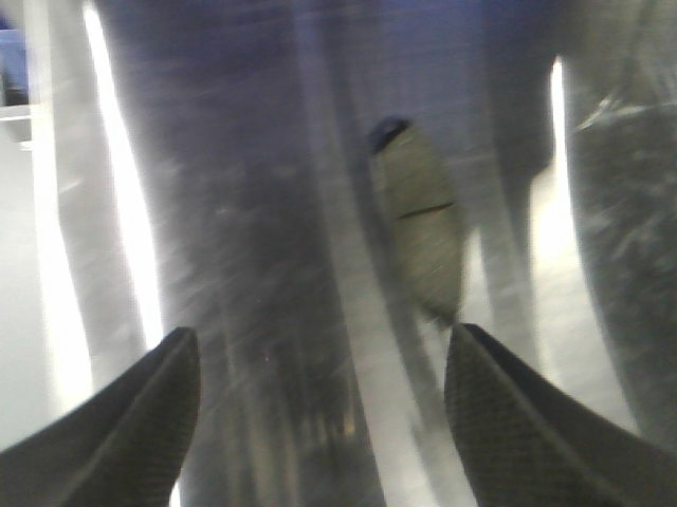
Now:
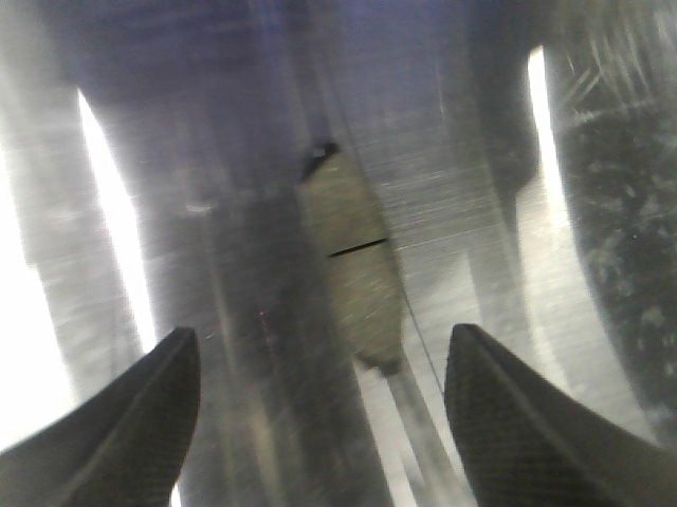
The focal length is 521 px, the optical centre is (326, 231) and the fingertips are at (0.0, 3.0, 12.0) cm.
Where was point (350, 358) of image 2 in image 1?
[416, 308]
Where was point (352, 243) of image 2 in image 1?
[422, 206]
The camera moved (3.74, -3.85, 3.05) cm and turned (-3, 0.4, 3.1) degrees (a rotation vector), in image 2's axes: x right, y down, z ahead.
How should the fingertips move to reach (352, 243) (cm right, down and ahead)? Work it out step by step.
In image 1: (422, 206)
Lens distortion: small
With the camera's turn undone = (422, 206) rotated by (3, -0.4, -3.1) degrees = (416, 174)
Disparity in y = 174 - 243 = -69 px
Pixels from centre = 174 - 231 = -57 px
Depth = (focal length * move down - pixels from centre * move ahead) / disparity = (521 * (-3.85) - (-57) * 3.05) / (-69) = (-2005.85 - (-173.85)) / (-69) = -1832 / (-69) = 26.6 cm
Right of the camera = (x - centre x) * depth / focal length = (352 - 326) * 26.6 / 521 = 1.3 cm
Down from the camera = (y - centre y) * depth / focal length = (243 - 231) * 26.6 / 521 = 0.6 cm
Offset = (right, down, depth) - fingertips = (1.3, 0.6, 26.6) - (0.0, 3.0, 12.0) = (1.3, -2.4, 14.6) cm
Would the fingertips close on that exact spot? no
